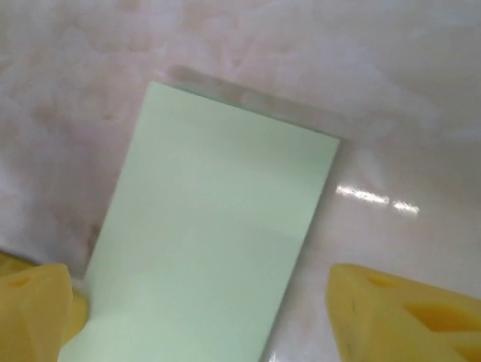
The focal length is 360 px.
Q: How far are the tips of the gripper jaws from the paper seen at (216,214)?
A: 84 millimeters
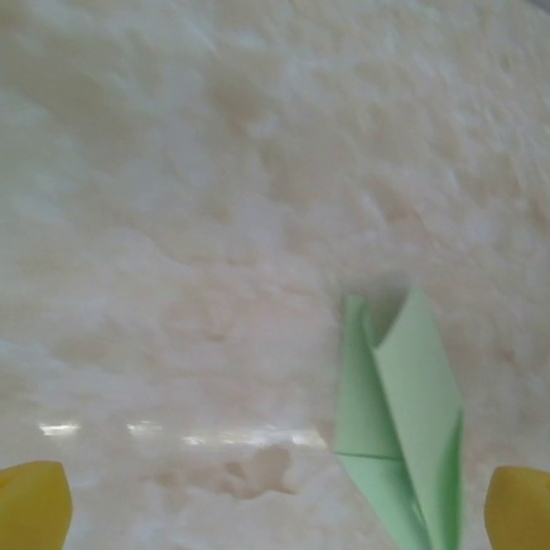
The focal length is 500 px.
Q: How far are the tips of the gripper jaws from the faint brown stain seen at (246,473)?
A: 179 millimeters
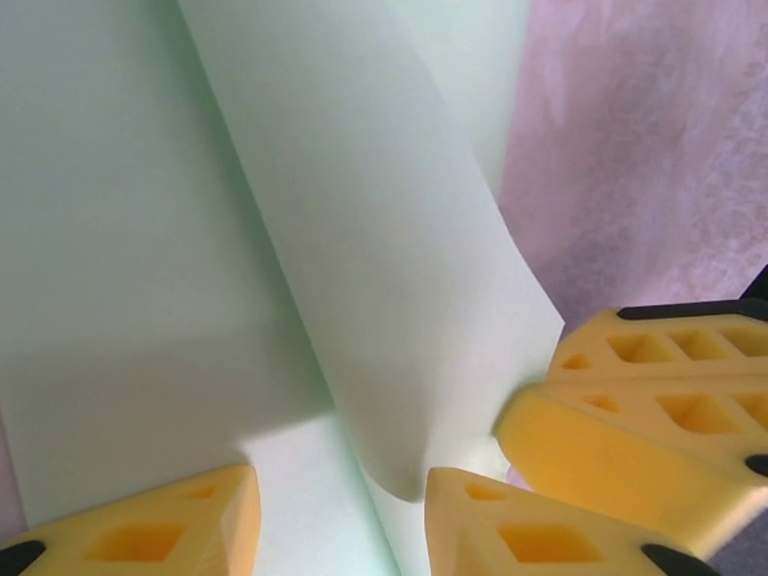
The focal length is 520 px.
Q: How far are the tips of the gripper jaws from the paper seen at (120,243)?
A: 58 millimeters
